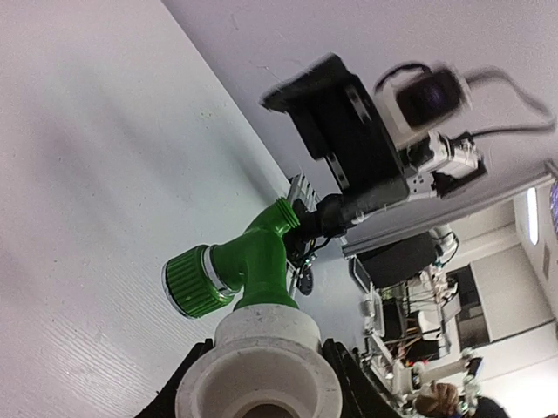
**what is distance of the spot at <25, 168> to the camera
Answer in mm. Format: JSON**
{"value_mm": 256}

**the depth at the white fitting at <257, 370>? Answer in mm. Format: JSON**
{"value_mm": 67}

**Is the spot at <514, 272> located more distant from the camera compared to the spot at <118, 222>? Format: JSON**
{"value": true}

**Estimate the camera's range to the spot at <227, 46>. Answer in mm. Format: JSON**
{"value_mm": 667}

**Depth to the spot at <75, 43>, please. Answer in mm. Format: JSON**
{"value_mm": 352}

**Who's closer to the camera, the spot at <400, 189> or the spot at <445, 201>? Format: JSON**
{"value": "spot at <400, 189>"}

